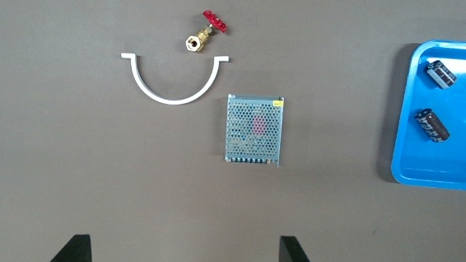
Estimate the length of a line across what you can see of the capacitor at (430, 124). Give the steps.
Physical span ≈ 6.9 cm
Opposite edges: (420, 111), (443, 141)
Apparent span = √((443 - 420)² + (141 - 111)²) = 38 px
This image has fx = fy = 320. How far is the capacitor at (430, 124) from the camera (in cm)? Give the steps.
Depth = focal length × physical span / apparent span = 320 × 6.9 / 38 = 58.1 cm
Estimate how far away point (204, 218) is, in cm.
65.6
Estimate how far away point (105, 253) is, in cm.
68.0
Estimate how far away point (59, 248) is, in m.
0.683
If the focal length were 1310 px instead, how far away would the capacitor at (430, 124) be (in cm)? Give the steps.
Depth = focal length × physical span / apparent span = 1310 × 6.9 / 38 = 237.9 cm
